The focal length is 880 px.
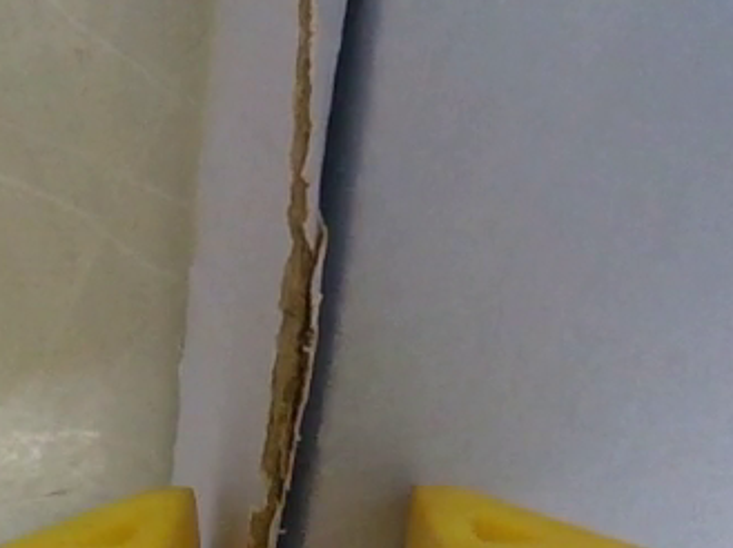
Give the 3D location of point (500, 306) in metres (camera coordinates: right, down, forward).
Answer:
(0.015, 0.003, 0.102)

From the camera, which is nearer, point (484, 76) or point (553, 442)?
point (484, 76)

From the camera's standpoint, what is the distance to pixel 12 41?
90mm

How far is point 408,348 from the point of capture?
98 mm

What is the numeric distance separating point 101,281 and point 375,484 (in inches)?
1.59

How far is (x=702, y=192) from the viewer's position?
0.110 meters

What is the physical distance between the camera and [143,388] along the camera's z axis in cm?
11.3

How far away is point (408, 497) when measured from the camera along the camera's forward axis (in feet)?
0.353

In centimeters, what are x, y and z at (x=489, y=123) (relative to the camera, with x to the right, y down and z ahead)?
(1.2, -1.6, 9.0)

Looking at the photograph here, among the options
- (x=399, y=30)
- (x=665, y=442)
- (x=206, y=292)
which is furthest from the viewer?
(x=665, y=442)

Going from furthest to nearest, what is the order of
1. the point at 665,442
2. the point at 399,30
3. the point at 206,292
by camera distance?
the point at 665,442
the point at 206,292
the point at 399,30

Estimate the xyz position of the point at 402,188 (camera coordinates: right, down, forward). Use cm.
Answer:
(0.3, -0.9, 8.9)

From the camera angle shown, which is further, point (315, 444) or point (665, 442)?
point (665, 442)

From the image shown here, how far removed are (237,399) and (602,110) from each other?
5.1 cm

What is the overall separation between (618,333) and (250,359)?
48mm

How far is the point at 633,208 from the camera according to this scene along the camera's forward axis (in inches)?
4.15

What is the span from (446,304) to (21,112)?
51 mm

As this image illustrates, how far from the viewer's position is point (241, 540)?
0.099 metres

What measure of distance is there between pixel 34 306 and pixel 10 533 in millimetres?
32

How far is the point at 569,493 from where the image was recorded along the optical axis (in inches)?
4.86

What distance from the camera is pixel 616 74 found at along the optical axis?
3.76 inches

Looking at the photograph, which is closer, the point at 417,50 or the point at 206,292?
the point at 417,50
